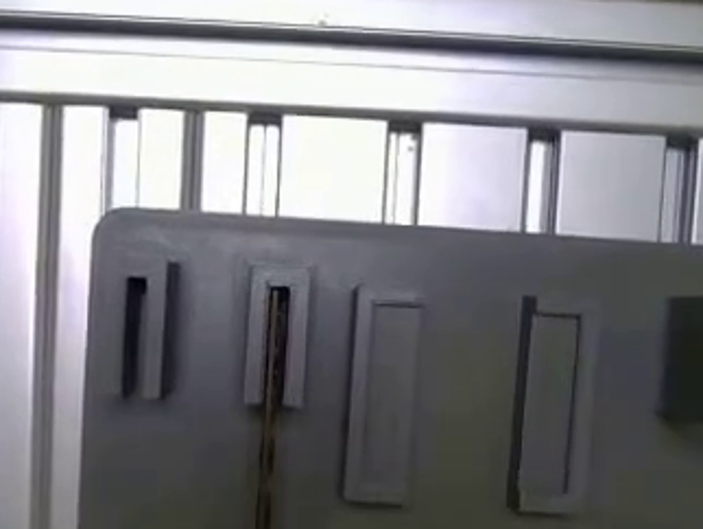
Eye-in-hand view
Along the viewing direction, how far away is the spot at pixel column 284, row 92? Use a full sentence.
The range from the camera to the spot at pixel column 284, row 92 is 24.6 cm.

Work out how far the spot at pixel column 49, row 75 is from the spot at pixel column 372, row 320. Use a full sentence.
The distance separating the spot at pixel column 49, row 75 and the spot at pixel column 372, row 320 is roughly 11.2 cm.

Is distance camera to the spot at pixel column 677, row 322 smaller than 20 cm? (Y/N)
N

